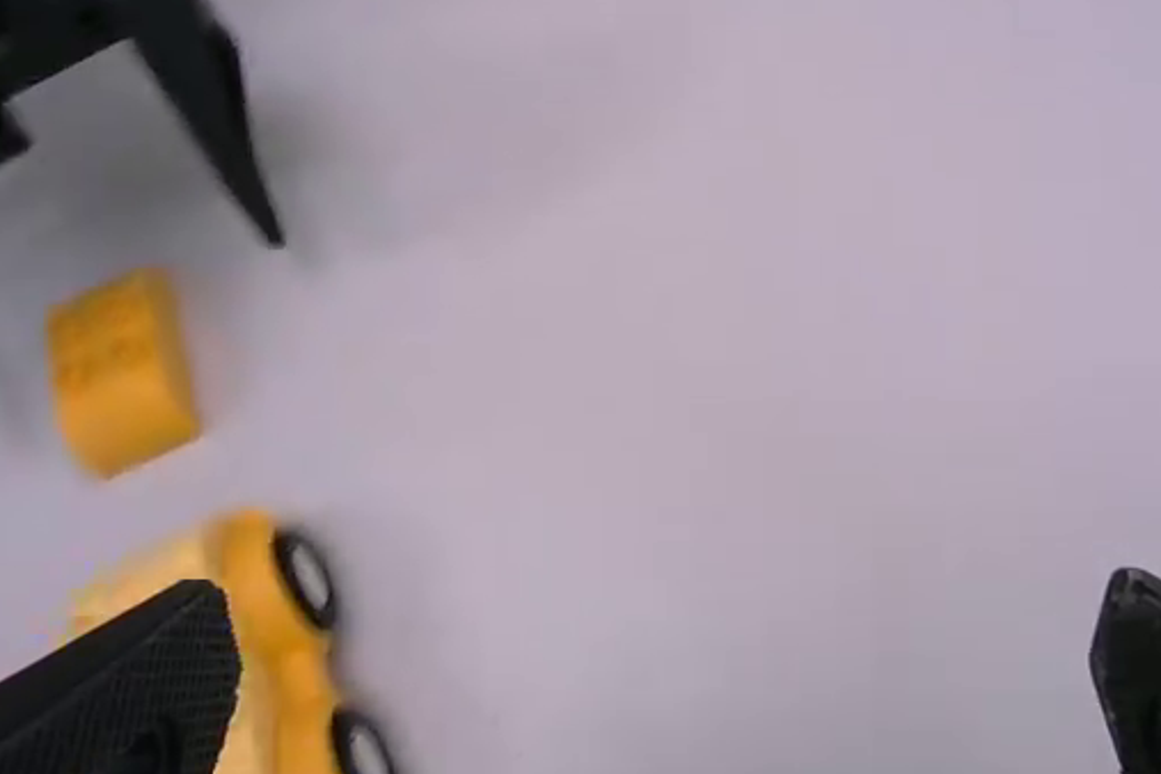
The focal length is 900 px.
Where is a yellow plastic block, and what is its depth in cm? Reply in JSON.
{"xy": [115, 344], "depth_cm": 25.5}
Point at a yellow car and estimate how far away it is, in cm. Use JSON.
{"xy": [303, 768], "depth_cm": 18.9}
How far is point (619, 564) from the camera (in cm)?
23.7
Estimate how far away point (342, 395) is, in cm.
26.8
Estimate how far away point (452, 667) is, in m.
0.23
